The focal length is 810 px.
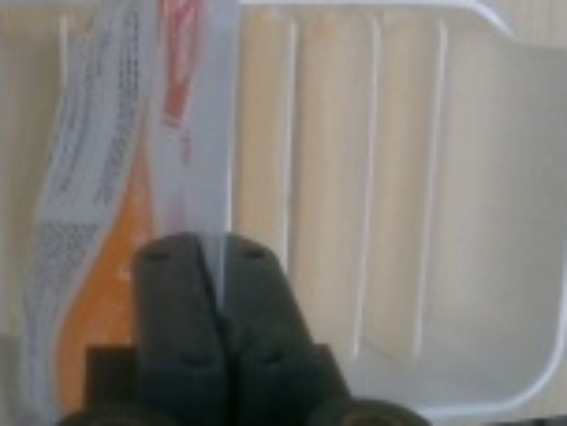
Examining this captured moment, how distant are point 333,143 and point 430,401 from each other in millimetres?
113

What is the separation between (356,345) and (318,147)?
0.093 m

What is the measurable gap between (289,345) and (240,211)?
0.886 feet

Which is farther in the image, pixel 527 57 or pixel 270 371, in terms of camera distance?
pixel 527 57

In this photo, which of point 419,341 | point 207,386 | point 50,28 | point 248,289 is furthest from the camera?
point 419,341

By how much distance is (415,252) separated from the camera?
0.375 metres

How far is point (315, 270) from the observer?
0.371m

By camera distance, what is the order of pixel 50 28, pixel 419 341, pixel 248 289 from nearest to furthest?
pixel 248 289 < pixel 50 28 < pixel 419 341

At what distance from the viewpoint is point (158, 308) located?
0.092 m

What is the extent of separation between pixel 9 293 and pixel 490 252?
0.198 m

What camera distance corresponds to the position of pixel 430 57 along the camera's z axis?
1.183ft

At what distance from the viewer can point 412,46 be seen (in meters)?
0.359

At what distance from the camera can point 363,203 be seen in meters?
0.369

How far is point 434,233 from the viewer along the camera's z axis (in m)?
0.373

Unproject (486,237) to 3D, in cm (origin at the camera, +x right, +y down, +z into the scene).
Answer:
(8.0, 1.0, 35.0)

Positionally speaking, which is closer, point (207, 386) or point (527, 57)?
point (207, 386)

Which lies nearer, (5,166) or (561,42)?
(5,166)

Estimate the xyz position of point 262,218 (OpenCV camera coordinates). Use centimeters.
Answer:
(-1.0, 0.3, 35.8)

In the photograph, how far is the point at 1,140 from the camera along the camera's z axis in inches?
12.43

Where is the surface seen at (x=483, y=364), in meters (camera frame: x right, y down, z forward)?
(0.076, 0.060, 0.338)

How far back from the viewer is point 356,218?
0.371 meters
